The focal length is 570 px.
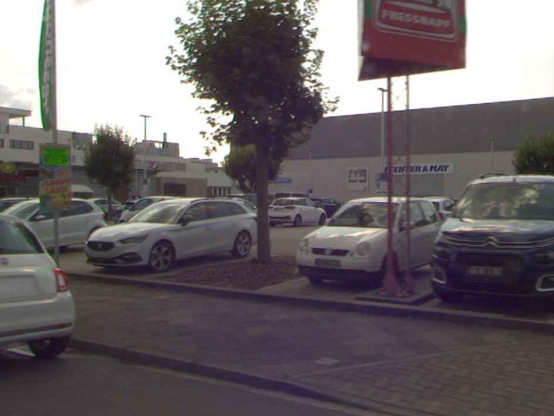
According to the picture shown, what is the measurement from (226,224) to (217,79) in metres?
3.88

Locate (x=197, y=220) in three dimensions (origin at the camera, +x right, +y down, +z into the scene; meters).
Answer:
(-1.75, 0.25, 12.88)

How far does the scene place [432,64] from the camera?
26.2 ft

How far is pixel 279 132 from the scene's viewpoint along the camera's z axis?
1200 centimetres

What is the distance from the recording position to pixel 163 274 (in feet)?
37.9

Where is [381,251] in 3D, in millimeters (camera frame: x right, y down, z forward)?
(1695, 666, 9184)

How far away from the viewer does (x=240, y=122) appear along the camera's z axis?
12324mm

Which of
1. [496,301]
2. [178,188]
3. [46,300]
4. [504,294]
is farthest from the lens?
[178,188]

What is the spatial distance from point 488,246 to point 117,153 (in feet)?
115

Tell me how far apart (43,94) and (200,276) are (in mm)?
4886

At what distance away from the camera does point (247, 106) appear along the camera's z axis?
11.1 metres

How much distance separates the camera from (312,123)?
1165 centimetres

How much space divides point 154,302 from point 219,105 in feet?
16.4

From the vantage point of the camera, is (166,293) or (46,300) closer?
(46,300)

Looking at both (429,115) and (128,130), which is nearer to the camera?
(128,130)

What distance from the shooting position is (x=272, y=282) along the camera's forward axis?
1029 centimetres

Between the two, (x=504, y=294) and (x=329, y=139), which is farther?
(x=329, y=139)

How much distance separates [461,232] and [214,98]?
5841mm

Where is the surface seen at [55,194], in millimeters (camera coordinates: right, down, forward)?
(-4186, -247, 11174)

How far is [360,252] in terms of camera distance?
9167 mm

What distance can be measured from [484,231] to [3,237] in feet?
18.9

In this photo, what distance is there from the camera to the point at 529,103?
58.9 meters

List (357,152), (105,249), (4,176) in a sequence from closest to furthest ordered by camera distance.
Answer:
(105,249) < (4,176) < (357,152)
